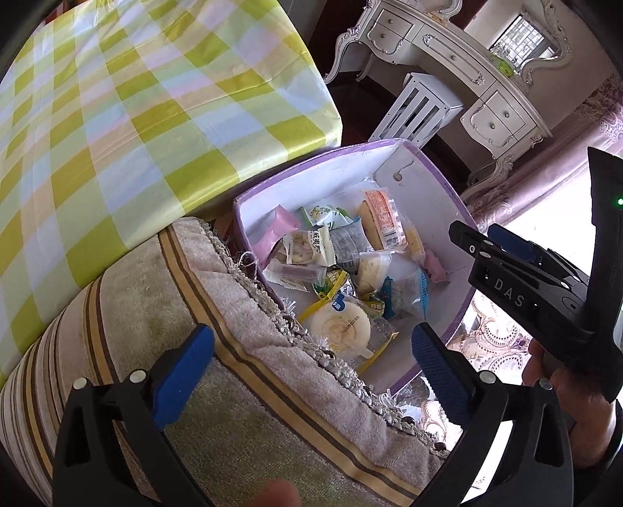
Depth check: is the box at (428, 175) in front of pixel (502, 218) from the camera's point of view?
yes
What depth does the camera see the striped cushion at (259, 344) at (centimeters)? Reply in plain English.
In this image, the depth of the striped cushion at (259, 344) is roughly 11.5 centimeters.
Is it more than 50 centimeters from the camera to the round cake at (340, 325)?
no
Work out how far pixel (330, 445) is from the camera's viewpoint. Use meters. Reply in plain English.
The z-distance from the camera to pixel (330, 445) is 0.077 meters.
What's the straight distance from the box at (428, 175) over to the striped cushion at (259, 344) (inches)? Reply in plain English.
The estimated distance from the striped cushion at (259, 344) to the box at (428, 175) is 14.4 inches.
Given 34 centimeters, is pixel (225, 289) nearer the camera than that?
yes
